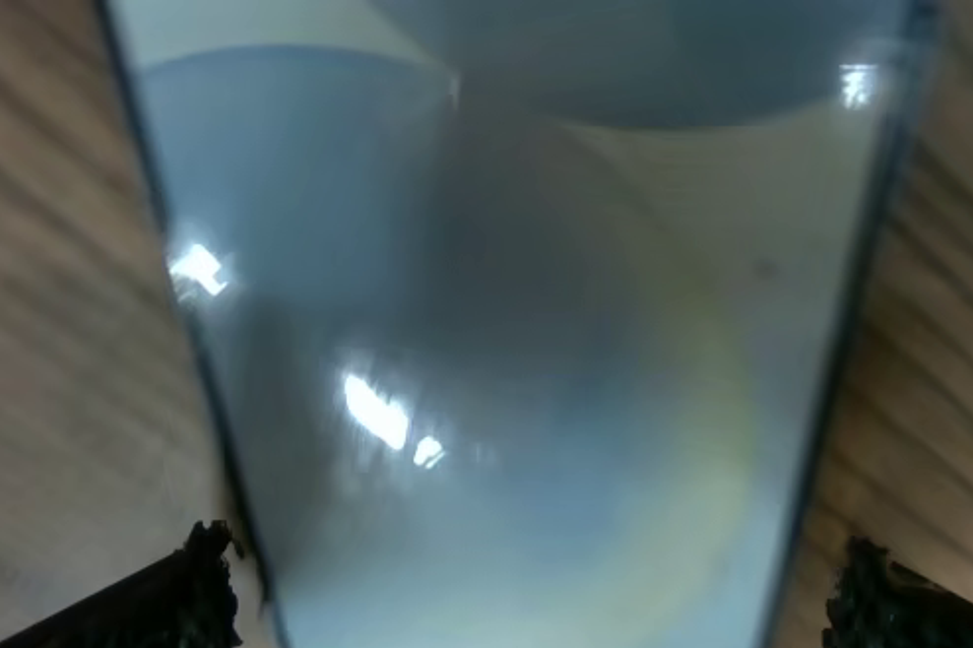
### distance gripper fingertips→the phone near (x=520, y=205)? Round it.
6cm

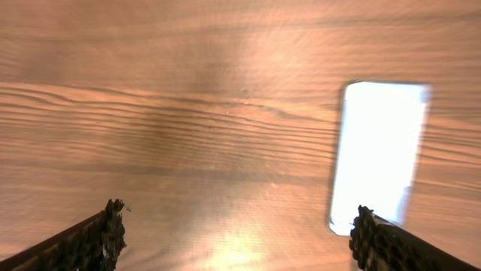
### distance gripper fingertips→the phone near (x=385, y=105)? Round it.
21cm

